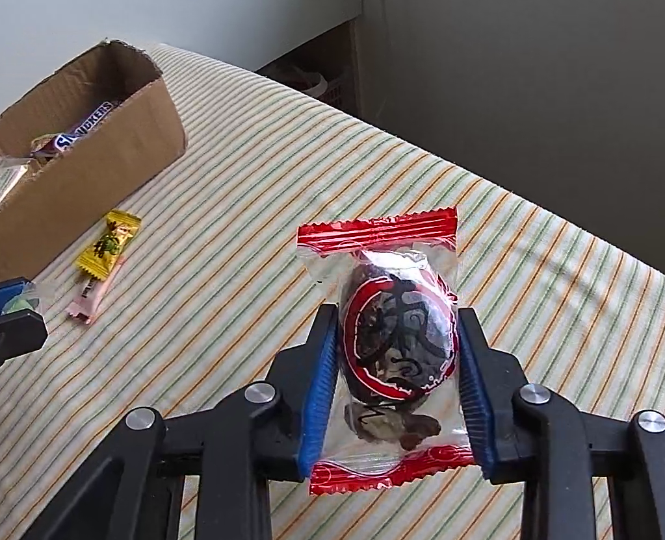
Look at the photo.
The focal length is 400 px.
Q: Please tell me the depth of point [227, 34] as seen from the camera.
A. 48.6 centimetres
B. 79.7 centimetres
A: A
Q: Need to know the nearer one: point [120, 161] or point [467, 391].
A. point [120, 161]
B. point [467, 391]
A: B
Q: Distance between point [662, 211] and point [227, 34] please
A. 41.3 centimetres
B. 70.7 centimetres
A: B
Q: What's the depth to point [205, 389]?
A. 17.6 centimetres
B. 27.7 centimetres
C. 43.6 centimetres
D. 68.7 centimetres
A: A
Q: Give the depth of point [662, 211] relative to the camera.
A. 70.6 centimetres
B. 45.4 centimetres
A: B
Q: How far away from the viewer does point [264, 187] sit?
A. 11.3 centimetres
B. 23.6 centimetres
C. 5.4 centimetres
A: B
